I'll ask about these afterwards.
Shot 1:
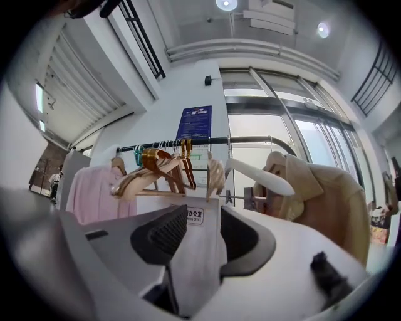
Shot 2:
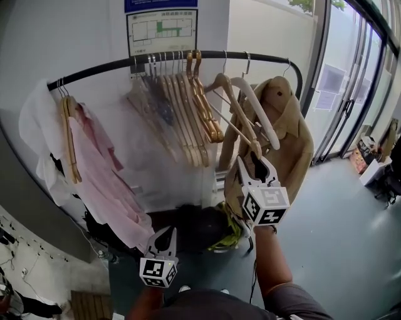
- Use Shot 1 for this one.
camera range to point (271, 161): 30 centimeters
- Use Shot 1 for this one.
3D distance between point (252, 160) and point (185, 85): 144 centimeters
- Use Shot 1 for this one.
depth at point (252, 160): 98 centimeters
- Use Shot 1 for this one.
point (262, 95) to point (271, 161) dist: 202 centimeters
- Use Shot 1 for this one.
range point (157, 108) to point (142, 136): 48 centimeters
